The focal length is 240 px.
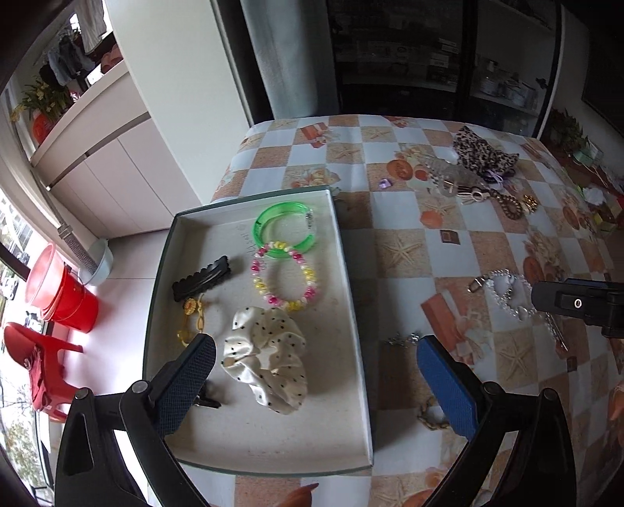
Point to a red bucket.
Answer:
(62, 293)

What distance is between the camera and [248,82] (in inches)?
15.51

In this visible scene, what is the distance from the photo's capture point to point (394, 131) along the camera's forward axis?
38.2 centimetres

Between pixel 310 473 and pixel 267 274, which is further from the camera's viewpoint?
pixel 267 274

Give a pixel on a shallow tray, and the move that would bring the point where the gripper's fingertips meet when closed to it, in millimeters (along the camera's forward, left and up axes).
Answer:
[333,338], offset (81, -17, -31)

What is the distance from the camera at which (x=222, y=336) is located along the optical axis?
220 mm

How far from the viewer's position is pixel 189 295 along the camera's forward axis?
242 mm

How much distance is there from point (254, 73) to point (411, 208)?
44.2 cm

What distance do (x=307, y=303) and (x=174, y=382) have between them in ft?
0.56

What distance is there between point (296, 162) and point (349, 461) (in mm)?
393

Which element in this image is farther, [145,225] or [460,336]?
[145,225]

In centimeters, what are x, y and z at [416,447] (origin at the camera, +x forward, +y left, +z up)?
(15.2, -8.9, -15.8)

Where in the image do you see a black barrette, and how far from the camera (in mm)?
(201, 276), 253 mm

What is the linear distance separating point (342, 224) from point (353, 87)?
0.68 m

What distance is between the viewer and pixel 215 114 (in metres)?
0.44

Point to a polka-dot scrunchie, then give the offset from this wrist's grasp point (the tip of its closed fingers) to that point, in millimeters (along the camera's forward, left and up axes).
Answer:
[267, 357], offset (37, 35, -33)

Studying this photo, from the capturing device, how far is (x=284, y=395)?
0.16m

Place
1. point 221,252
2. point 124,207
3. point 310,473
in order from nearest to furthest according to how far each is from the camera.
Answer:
point 310,473, point 221,252, point 124,207

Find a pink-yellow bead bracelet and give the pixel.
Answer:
(285,278)

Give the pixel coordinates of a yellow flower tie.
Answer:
(191, 318)

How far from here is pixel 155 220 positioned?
978 millimetres

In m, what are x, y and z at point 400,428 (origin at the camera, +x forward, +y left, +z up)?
(0.165, -0.075, -0.141)

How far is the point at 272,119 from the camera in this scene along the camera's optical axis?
493 millimetres
